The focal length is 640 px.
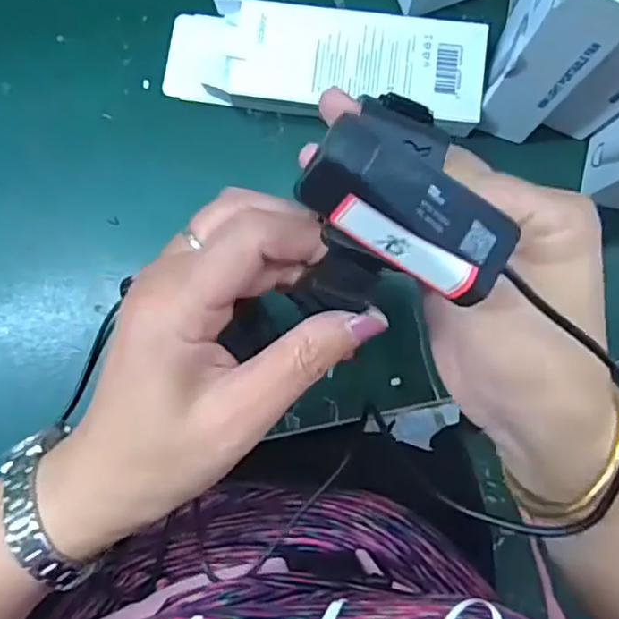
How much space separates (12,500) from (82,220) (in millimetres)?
218

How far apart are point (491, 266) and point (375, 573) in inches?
8.63

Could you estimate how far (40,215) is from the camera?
0.424 metres

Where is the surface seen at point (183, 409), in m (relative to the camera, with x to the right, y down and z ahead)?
(-0.044, 0.034, 0.229)

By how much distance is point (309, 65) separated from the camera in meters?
0.390

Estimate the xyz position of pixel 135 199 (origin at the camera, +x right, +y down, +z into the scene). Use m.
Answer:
(-0.117, -0.075, 0.424)

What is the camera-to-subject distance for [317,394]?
16.45 inches

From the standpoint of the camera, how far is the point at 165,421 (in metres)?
0.226

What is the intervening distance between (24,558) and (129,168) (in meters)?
0.258

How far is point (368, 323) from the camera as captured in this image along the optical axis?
234 millimetres

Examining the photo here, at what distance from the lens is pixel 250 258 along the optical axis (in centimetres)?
22.0

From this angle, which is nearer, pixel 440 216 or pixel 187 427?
pixel 440 216

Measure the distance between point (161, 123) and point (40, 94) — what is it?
0.087 meters

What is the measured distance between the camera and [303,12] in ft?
1.286

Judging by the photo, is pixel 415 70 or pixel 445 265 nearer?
pixel 445 265

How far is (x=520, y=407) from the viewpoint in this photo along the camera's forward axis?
0.784ft

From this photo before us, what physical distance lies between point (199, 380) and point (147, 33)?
0.301 metres

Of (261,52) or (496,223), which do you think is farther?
(261,52)

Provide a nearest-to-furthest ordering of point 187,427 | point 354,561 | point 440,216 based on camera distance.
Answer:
point 440,216
point 187,427
point 354,561

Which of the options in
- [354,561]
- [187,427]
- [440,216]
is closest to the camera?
[440,216]

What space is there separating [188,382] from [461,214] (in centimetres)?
11.1

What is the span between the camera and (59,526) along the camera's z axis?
9.76 inches

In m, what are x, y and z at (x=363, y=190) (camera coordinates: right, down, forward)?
(0.016, -0.035, 0.182)
